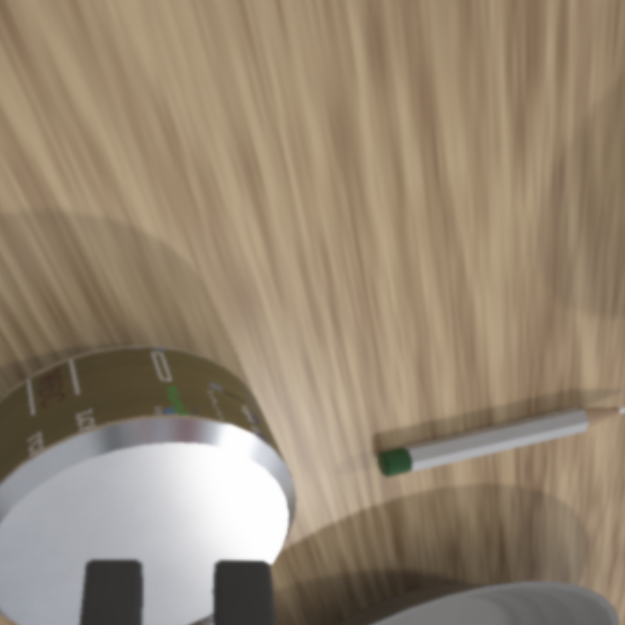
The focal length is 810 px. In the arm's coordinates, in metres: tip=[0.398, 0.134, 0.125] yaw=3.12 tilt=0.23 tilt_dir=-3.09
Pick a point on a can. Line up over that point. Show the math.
Can: at (122, 485)
Going straight down, the gripper lands at: (83, 234)
Offset right in the picture ≈ 0.000 m
Offset up in the picture ≈ -0.046 m
Picture right, in the arm's axes = (cos(yaw), sin(yaw)) = (cos(3.12), sin(3.12)) = (-1.000, 0.022)
Picture up, in the arm's axes = (-sin(yaw), cos(yaw)) = (-0.022, -1.000)
Move = offset right × picture right + offset up × picture up = 0.000 × (-1.000, 0.022) + (-0.046) × (-0.022, -1.000) = (0.001, 0.046) m
Goal = tip + move = (0.398, 0.134) + (0.001, 0.046) = (0.399, 0.180) m
Distance to move = √(0.001² + 0.046²) = 0.046 m
Already lined up (within 0.02 m)? 0.046 ≥ 0.02, so no
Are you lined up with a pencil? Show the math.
Pencil: at (492, 440)
Going straight down, the gripper lands at: (83, 234)
Offset right in the picture ≈ 0.123 m
Offset up in the picture ≈ -0.086 m
Picture right, in the arm's axes = (cos(yaw), sin(yaw)) = (cos(3.12), sin(3.12)) = (-1.000, 0.022)
Picture up, in the arm's axes = (-sin(yaw), cos(yaw)) = (-0.022, -1.000)
Move = offset right × picture right + offset up × picture up = 0.123 × (-1.000, 0.022) + (-0.086) × (-0.022, -1.000) = (-0.121, 0.089) m
Goal = tip + move = (0.398, 0.134) + (-0.121, 0.089) = (0.277, 0.223) m
Distance to move = √((-0.121)² + 0.089²) = 0.150 m
Lined up (within 0.02 m)? 0.150 ≥ 0.02, so no
